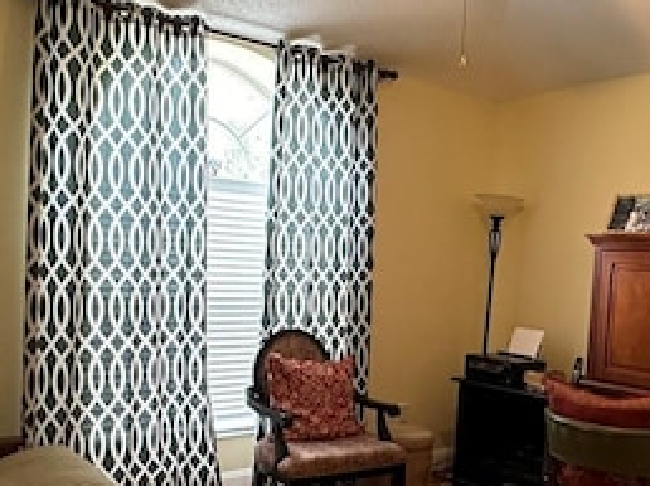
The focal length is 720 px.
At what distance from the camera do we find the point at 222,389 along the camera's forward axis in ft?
13.0

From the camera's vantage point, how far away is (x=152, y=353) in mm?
3511

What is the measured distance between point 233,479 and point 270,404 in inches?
27.8

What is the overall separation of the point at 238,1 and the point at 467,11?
41.1 inches

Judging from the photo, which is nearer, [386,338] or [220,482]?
[220,482]

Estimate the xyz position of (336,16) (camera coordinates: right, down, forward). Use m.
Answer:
(0.08, -1.06, 3.52)

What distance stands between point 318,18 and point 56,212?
1.49 metres

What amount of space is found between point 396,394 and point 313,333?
32.7 inches

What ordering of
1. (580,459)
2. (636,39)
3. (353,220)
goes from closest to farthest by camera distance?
(580,459) → (636,39) → (353,220)

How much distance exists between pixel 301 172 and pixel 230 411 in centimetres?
136

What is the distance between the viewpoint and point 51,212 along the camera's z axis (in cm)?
330

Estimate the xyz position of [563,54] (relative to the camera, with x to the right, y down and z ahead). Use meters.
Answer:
(1.28, -0.99, 3.76)

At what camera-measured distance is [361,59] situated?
4129 millimetres

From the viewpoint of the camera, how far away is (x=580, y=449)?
8.34ft

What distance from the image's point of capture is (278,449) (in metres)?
3.28

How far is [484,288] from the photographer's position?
4.74 m

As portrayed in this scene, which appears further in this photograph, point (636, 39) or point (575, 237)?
point (575, 237)

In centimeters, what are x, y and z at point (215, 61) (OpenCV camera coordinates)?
(-54, -93, 397)

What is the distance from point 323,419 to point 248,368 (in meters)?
0.66

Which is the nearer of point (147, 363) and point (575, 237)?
point (147, 363)

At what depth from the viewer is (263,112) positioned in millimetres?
4096

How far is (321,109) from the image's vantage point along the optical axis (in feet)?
13.1

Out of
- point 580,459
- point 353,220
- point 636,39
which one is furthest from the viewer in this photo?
point 353,220
